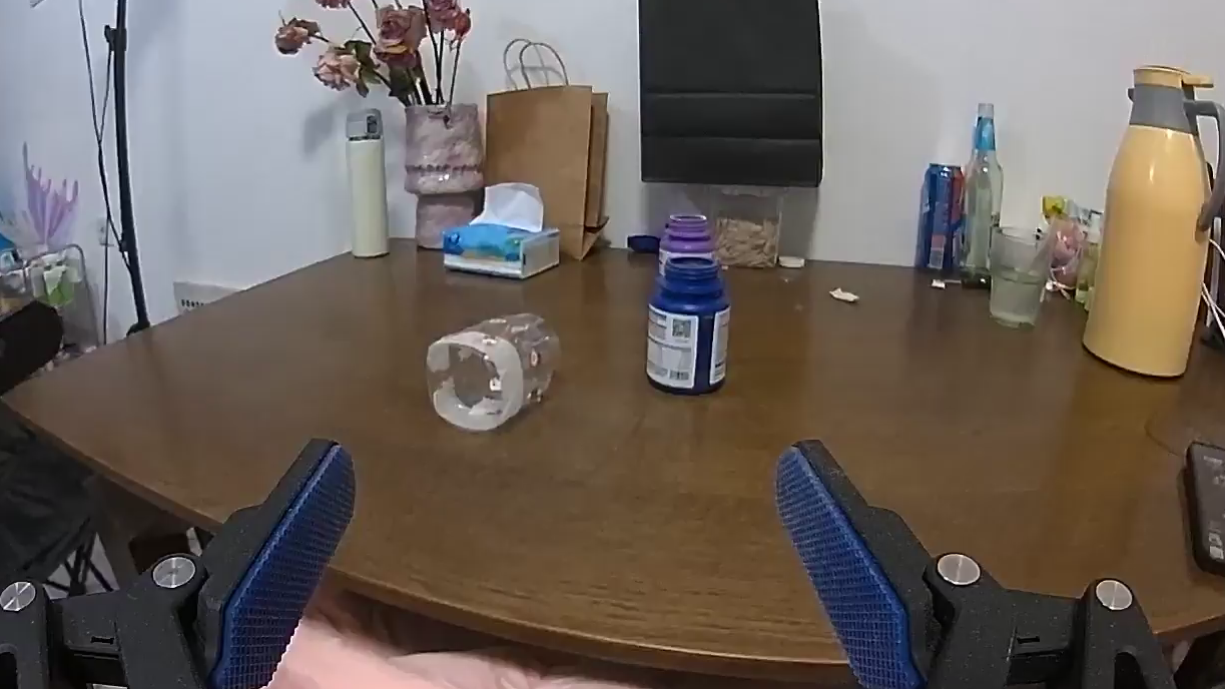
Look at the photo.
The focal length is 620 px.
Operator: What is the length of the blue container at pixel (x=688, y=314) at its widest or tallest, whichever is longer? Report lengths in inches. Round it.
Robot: I'd put the blue container at pixel (x=688, y=314) at 4 in.
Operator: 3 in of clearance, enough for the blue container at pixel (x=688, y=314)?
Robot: yes
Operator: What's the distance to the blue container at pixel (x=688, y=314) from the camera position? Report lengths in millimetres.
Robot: Its depth is about 445 mm.
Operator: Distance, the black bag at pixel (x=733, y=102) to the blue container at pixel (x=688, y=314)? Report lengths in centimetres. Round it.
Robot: The distance is about 45 cm.
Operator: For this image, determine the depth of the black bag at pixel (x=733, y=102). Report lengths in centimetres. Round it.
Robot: The camera is 78 cm from the black bag at pixel (x=733, y=102).
